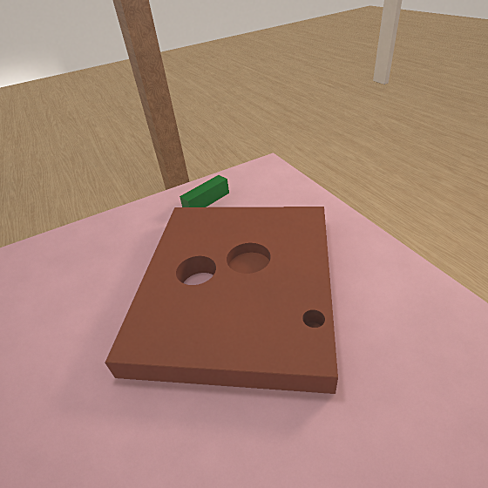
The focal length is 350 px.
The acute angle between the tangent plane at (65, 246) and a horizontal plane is 0 degrees.
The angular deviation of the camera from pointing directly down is 49 degrees.
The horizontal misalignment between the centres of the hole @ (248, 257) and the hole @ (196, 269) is 2.1 in.
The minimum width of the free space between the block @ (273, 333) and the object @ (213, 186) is 0.6 in.
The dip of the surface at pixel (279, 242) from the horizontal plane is 0 degrees.
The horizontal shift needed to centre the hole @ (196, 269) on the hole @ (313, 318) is 4.8 in.
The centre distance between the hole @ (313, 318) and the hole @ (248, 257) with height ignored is 3.7 in.
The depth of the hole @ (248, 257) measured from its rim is 0.5 in.
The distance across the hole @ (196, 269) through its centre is 1.6 in.
